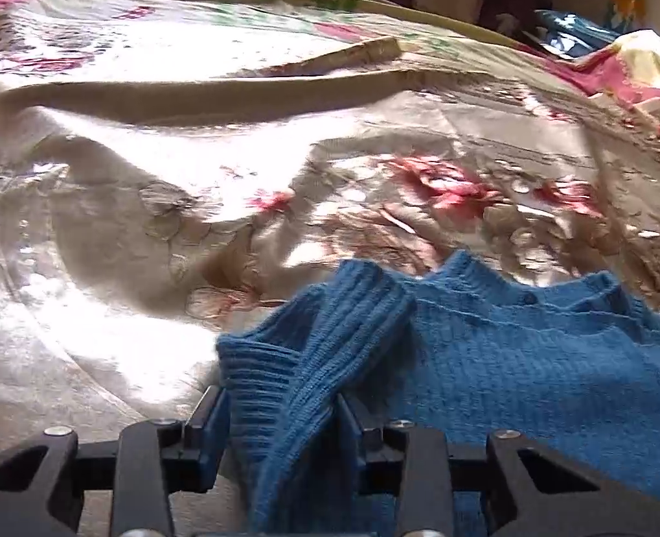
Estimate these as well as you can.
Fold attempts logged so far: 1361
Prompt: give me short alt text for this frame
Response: Gripper over blue ribbed knitwear on floral satin fabric

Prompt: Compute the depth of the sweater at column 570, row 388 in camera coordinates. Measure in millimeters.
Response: Close to 197 millimetres.

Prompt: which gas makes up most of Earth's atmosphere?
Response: Nitrogen

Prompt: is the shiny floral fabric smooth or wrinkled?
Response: Wrinkled

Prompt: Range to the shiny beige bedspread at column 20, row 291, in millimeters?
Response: Estimated at 195 millimetres.

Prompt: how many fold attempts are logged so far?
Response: 1361 fold attempts

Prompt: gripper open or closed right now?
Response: Open, jaws are apart

